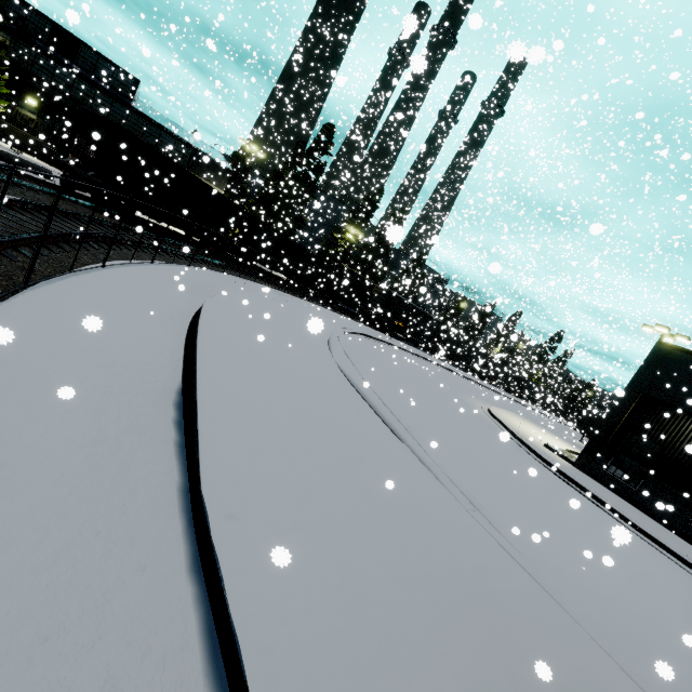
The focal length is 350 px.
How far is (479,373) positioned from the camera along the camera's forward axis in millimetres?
59750

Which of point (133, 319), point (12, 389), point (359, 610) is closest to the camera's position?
point (359, 610)

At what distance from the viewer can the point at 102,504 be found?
122 inches

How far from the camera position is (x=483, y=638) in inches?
146

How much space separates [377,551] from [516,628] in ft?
6.18

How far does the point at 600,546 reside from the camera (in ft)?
31.1

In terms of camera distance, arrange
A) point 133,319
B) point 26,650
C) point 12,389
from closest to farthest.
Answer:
point 26,650
point 12,389
point 133,319

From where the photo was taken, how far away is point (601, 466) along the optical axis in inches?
716

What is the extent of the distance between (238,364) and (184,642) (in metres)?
5.41

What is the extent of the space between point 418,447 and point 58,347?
24.4 feet

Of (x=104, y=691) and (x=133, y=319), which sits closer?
(x=104, y=691)

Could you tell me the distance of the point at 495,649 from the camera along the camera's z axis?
12.0ft

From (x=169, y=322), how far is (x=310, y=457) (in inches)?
209

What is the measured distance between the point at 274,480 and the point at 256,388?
9.01 ft

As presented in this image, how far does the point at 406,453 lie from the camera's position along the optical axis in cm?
771

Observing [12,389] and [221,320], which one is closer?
[12,389]

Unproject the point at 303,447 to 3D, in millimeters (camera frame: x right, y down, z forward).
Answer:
(-692, 1638, 5605)

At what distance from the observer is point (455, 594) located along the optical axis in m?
4.15

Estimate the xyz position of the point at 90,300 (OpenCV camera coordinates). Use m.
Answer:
(-5.36, -0.96, 7.25)

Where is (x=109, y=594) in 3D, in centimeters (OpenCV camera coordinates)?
(-171, 179, 250)

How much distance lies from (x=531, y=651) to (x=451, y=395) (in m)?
19.9

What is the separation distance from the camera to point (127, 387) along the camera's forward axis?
16.5 ft

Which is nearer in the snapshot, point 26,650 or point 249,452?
point 26,650
